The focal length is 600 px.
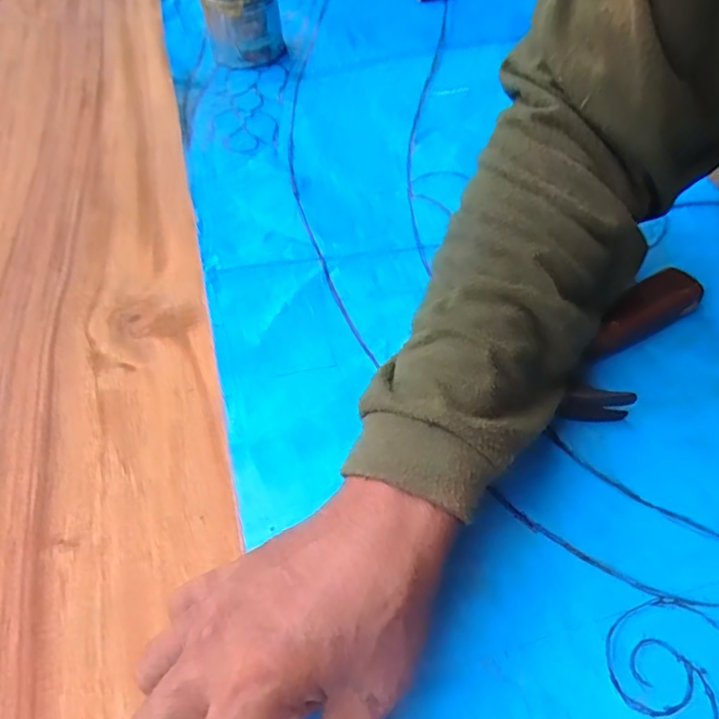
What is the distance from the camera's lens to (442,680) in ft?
0.89

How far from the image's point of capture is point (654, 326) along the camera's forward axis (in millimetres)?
378

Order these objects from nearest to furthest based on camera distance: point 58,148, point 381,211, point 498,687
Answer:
point 498,687 < point 381,211 < point 58,148

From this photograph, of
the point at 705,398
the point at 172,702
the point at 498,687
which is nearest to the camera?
the point at 172,702

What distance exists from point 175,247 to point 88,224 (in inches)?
3.04

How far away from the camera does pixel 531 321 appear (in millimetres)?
281

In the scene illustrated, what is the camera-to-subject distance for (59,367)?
38.1 centimetres

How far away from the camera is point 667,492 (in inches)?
12.43

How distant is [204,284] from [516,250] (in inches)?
8.59

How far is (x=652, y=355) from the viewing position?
0.37 m

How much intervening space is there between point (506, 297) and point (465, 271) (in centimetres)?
2.5

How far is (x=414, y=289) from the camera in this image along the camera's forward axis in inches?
16.33

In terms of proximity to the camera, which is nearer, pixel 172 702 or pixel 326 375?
pixel 172 702

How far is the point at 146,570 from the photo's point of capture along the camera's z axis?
0.31 m

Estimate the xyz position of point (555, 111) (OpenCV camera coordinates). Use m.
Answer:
(0.099, -0.125, 0.296)

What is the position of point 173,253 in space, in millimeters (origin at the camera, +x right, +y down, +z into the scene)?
(-133, -76, 439)

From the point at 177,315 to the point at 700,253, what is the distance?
37.0 centimetres

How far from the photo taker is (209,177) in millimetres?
474

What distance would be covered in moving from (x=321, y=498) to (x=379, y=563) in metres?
0.09

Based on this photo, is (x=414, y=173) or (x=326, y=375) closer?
(x=326, y=375)

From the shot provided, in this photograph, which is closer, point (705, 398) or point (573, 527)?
point (573, 527)

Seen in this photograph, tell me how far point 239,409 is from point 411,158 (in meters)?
0.27

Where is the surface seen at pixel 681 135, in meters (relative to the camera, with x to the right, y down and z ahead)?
(0.161, -0.112, 0.290)
